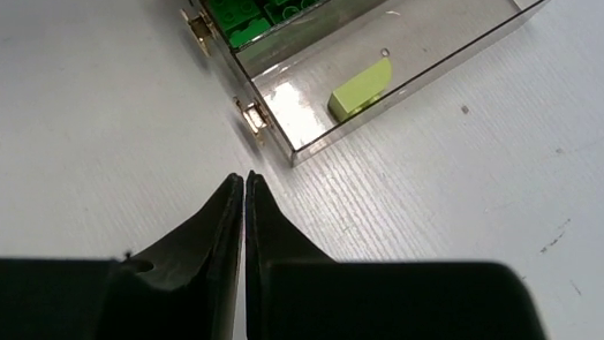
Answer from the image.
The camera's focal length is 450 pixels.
1. If this photo were flipped vertically, which side of the lego brick located at column 362, row 90 would the glossy bright green brick located at column 232, row 7 appear on, left or right?
left
2. To help a person at the camera spot the lego brick located at column 362, row 90, should I tell them it's left or right of the glossy bright green brick located at column 232, row 7?
right
3. Which has less clearance from the photo's top edge, the glossy bright green brick located at column 232, row 7 or the lego brick located at column 362, row 90?
the glossy bright green brick
